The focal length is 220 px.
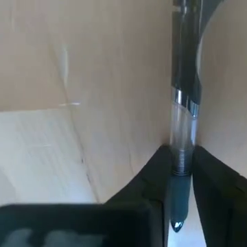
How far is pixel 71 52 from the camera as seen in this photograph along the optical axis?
83 mm

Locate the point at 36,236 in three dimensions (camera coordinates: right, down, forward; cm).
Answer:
(-1.3, 1.8, 3.7)

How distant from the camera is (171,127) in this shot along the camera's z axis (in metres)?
0.09

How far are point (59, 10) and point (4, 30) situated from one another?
2.1cm

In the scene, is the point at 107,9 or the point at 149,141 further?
the point at 149,141

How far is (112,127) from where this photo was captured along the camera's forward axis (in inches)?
3.84

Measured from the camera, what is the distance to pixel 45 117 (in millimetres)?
100

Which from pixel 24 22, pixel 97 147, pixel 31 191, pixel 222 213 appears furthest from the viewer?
pixel 31 191

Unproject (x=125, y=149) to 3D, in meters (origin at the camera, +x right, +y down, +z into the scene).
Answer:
(0.002, 0.012, 0.103)

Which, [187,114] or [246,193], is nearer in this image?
[246,193]

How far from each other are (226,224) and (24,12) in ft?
0.29

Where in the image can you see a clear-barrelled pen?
(182, 103)

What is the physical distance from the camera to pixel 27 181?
0.410ft

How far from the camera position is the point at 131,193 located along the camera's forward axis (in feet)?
0.20

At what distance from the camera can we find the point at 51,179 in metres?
0.12

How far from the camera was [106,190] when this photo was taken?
0.12 metres

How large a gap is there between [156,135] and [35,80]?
53 millimetres
